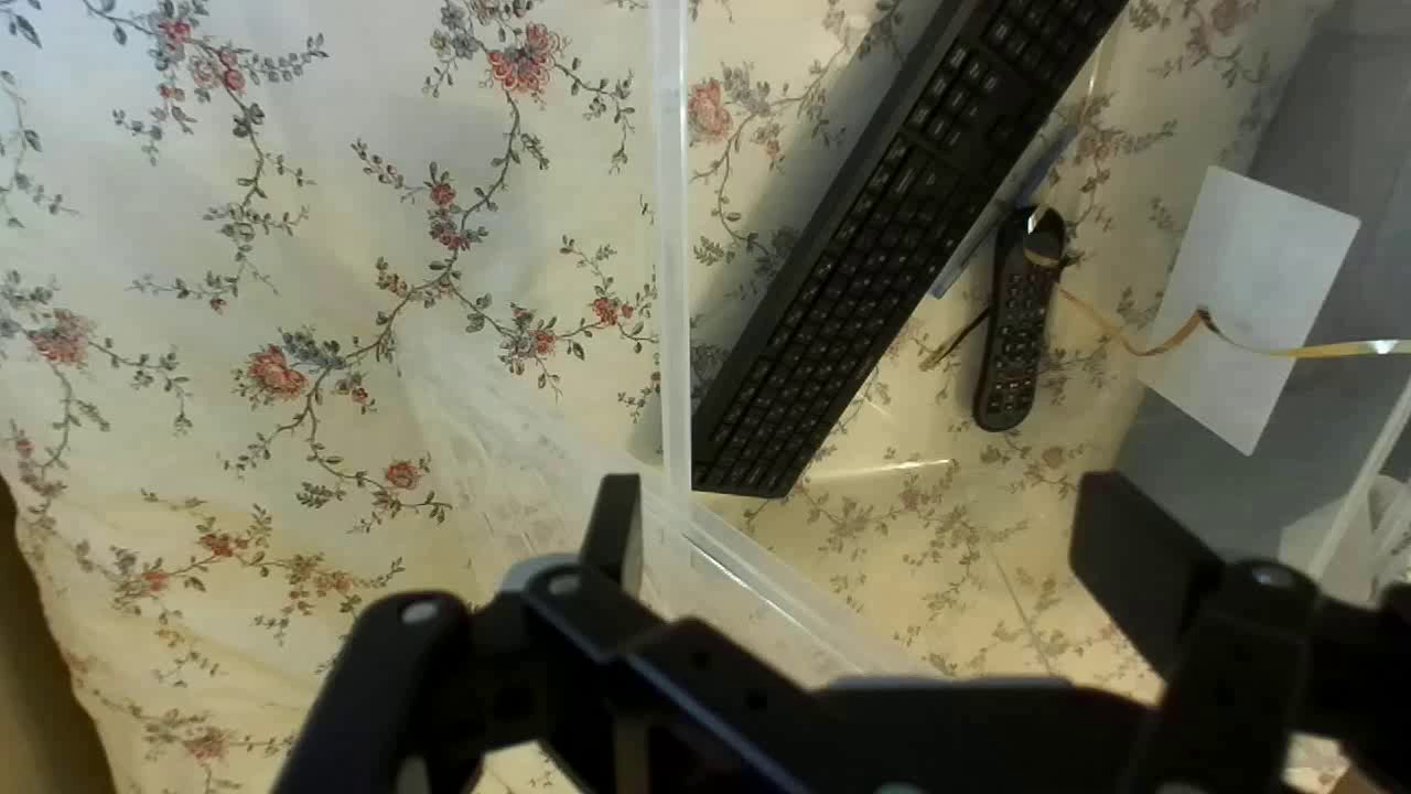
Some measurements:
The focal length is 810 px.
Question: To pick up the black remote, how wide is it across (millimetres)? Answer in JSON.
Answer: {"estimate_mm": 50}

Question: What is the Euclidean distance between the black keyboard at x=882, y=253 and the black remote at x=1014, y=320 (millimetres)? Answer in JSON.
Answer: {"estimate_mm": 130}

